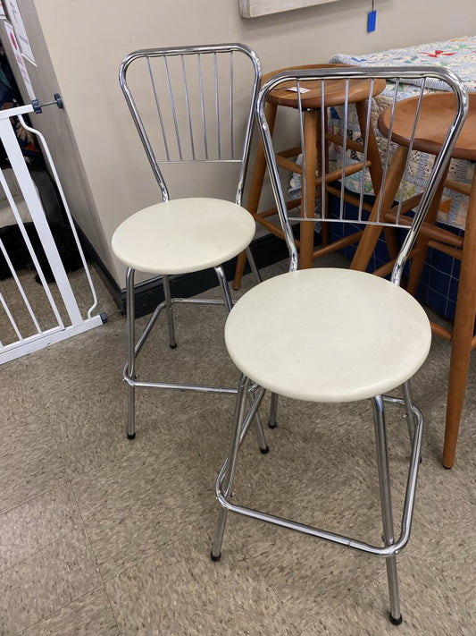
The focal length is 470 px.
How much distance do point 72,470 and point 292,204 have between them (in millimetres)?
1259

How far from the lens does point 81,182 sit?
1.86 metres

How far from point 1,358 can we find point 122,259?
0.99 m

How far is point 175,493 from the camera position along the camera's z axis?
53.7 inches

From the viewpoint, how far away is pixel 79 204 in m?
2.18

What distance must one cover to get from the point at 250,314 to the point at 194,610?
2.38 feet

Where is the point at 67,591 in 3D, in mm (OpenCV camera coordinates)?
(-421, 675, 1170)

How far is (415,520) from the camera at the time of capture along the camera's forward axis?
4.06ft

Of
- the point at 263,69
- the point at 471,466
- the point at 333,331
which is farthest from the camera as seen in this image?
the point at 263,69

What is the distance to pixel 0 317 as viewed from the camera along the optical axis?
214 cm

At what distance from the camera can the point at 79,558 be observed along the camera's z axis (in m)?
1.23

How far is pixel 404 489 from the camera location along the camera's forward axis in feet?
4.31

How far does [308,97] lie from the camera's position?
1.41 metres

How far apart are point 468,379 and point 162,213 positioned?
43.9 inches

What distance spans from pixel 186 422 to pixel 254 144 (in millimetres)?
1133

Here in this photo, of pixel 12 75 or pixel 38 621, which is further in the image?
pixel 12 75

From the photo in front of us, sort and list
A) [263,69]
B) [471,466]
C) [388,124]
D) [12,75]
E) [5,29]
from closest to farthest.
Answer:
1. [388,124]
2. [471,466]
3. [263,69]
4. [5,29]
5. [12,75]

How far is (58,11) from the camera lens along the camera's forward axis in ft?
4.69

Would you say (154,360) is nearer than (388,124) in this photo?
No

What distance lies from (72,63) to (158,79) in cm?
28

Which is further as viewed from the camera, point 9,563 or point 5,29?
point 5,29

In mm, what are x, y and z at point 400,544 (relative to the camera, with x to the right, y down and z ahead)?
(330, 459, 963)

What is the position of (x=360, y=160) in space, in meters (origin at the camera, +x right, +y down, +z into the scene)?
(0.45, -0.58, 1.74)
